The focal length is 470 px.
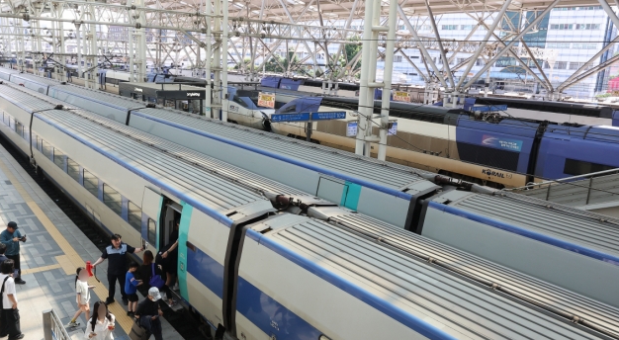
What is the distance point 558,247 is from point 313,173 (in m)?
4.89

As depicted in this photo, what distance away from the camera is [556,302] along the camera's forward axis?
5.03m

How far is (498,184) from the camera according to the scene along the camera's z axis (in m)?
16.3

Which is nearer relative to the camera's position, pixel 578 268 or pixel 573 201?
pixel 578 268

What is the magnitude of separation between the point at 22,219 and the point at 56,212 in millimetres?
991

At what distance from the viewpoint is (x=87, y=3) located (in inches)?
650

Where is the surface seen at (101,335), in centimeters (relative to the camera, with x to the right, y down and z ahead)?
(-292, 232, 660)

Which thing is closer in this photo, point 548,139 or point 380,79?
point 548,139

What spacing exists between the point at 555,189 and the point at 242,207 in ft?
31.5

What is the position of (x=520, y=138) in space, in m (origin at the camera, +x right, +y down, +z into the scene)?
(6.97, -1.03, 15.59)

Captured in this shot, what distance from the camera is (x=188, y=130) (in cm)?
1463

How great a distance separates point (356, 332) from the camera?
5009 millimetres

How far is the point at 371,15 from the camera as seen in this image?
13338 mm

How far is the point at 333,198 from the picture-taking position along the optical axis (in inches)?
377

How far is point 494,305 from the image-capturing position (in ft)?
15.6

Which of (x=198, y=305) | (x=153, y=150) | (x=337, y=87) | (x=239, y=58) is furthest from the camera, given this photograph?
(x=239, y=58)

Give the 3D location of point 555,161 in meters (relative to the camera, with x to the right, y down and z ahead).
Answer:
(7.72, -0.27, 14.85)

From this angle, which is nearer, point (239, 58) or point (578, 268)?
point (578, 268)

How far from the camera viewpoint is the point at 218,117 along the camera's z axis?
20.3m

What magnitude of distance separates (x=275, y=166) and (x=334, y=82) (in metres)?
25.8

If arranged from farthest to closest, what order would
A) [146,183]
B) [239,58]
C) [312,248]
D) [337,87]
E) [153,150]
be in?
[239,58] > [337,87] > [153,150] > [146,183] > [312,248]

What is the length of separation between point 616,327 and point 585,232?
274 cm

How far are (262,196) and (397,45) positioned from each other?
119 feet
